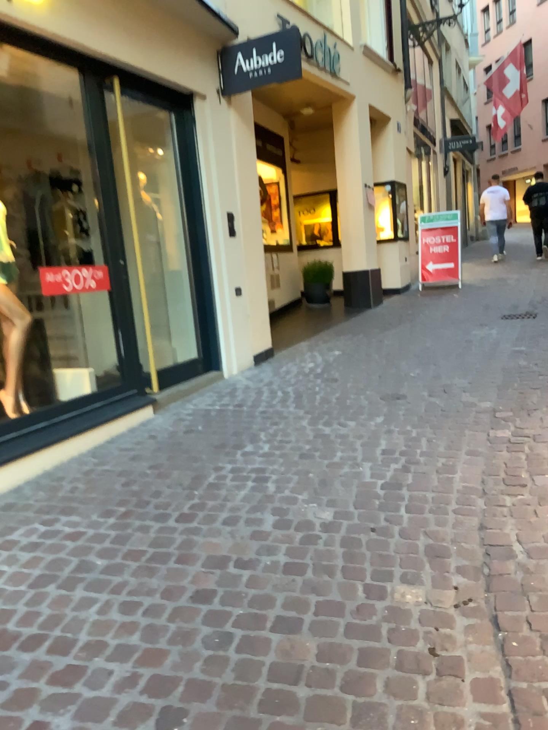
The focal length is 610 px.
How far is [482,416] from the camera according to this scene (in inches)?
144

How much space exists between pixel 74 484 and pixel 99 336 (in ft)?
4.56

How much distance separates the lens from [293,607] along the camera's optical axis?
2.02m

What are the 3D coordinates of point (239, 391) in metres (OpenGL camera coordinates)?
(-0.25, -0.25, -4.59)

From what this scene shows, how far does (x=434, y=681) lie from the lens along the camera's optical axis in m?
1.64

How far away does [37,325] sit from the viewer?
156 inches

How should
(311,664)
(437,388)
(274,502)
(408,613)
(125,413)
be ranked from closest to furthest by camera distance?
(311,664), (408,613), (274,502), (125,413), (437,388)

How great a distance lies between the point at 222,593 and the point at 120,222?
9.10 feet

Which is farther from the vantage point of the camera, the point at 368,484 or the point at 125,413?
the point at 125,413

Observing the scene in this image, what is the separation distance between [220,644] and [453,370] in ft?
11.1

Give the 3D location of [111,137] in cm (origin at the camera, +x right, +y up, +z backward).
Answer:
(-108, 148, -408)

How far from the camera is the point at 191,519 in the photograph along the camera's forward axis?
2691 mm

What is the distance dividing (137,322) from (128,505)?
62.8 inches

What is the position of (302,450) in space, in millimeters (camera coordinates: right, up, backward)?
(165, -518, -3363)

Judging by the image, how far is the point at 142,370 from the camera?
4.25m

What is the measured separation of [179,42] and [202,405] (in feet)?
8.98

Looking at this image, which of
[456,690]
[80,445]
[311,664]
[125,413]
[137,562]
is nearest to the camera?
[456,690]

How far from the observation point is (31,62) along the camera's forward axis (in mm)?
3520

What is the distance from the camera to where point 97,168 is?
4.11m

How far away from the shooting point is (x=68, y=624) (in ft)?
6.57

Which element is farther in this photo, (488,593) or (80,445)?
(80,445)

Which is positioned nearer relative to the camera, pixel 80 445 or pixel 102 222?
pixel 80 445

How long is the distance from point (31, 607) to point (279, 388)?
106 inches
